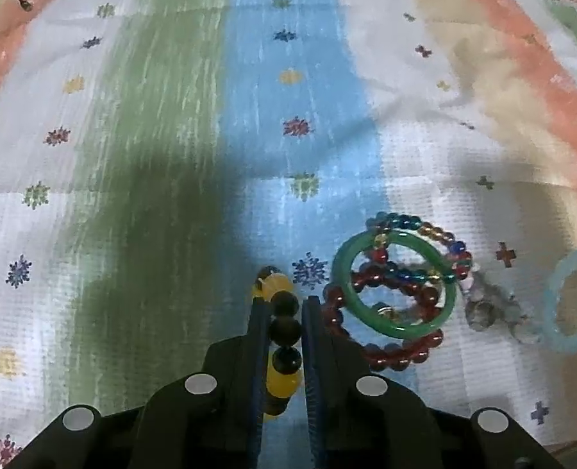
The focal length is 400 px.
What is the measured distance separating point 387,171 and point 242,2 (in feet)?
0.807

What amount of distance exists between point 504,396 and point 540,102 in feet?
0.989

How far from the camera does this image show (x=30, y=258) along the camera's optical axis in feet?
0.713

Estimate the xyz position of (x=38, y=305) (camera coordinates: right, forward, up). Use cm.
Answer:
(-15.4, 20.5, -4.5)

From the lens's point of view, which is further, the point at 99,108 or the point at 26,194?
the point at 99,108

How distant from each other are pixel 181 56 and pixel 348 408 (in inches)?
12.91

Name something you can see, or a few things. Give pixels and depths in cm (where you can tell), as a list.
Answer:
- yellow-and-black bead bracelet (283, 337)
- green bangle (397, 283)
- multicoloured bead bracelet (445, 241)
- striped patterned cloth (175, 100): 29.3 cm
- dark red bead bracelet (390, 350)

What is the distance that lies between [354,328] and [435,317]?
0.050 metres

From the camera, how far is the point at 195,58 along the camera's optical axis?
316mm

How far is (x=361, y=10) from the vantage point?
374mm

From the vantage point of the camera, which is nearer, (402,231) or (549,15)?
(402,231)

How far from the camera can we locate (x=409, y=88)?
0.321 metres

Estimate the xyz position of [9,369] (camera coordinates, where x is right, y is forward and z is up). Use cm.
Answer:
(-16.7, 18.5, -8.4)

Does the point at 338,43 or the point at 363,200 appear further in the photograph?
the point at 338,43

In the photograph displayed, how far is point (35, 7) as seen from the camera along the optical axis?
1.130ft

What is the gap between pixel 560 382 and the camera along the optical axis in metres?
0.213

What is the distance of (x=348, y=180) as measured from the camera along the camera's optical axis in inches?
10.60

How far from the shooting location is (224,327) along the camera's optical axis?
8.59 inches
